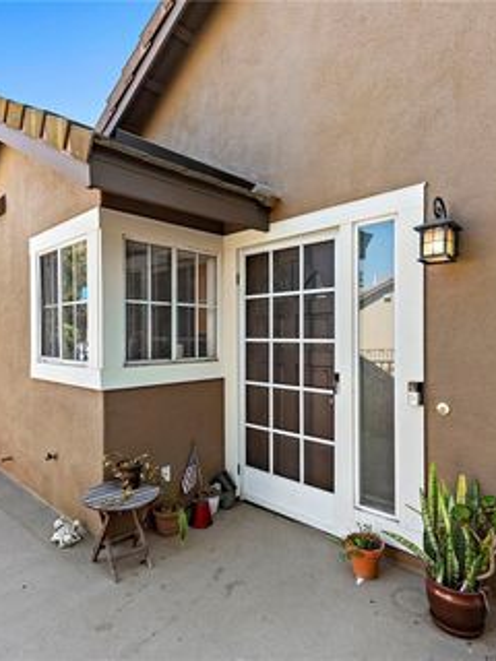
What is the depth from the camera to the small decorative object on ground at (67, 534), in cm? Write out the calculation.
Edges: (50, 535), (84, 535)
Physical size across the view: about 29.9 cm
Size in pixels = 84 - 50 = 34 px
Focal length: about 400 px
Distance from the camera = focal length * physical size / size in pixels = 400 * 29.9 / 34 = 351.8 cm
